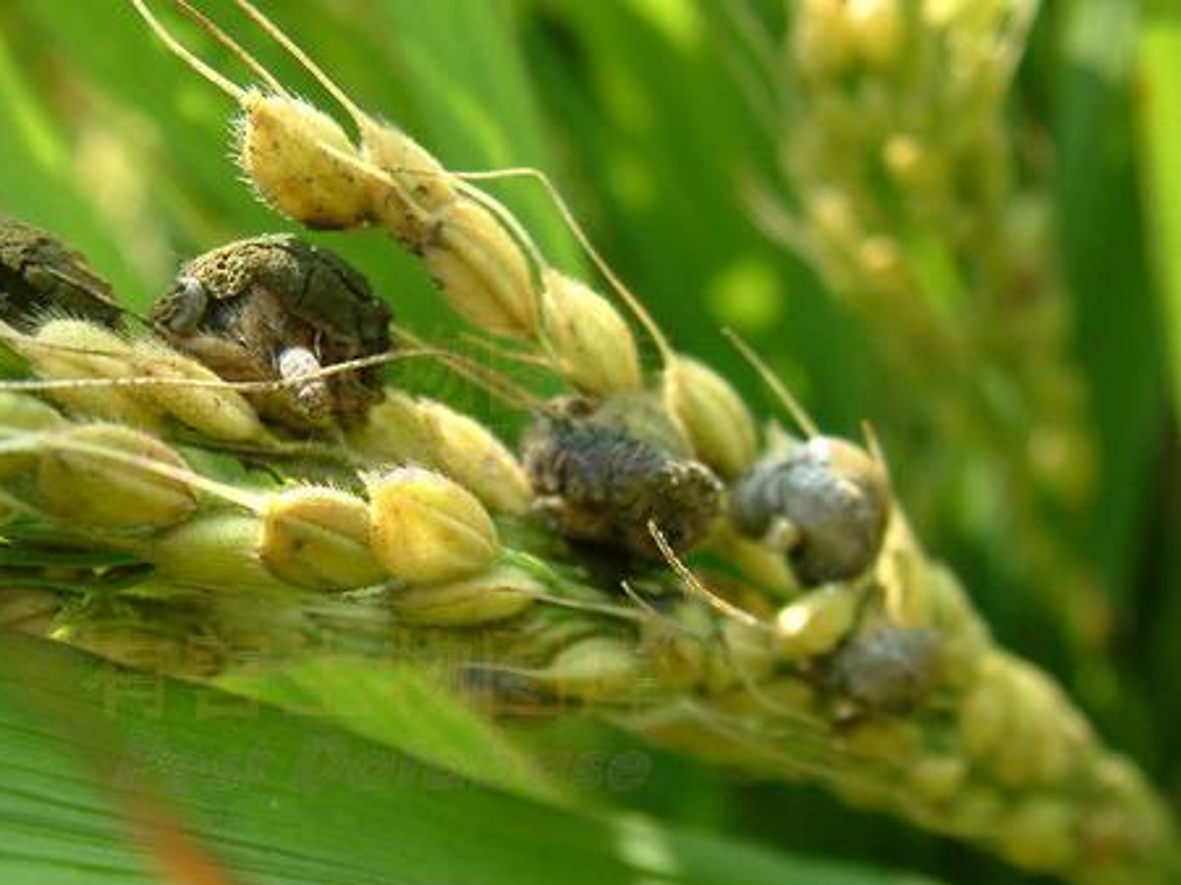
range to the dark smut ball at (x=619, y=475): 16 centimeters
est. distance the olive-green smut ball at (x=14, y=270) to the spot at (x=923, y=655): 6 centimeters
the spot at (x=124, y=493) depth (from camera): 14 centimeters
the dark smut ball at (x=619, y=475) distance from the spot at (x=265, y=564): 2 centimeters
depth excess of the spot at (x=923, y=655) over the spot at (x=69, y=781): 3 centimeters
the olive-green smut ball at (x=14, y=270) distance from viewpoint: 14 centimeters
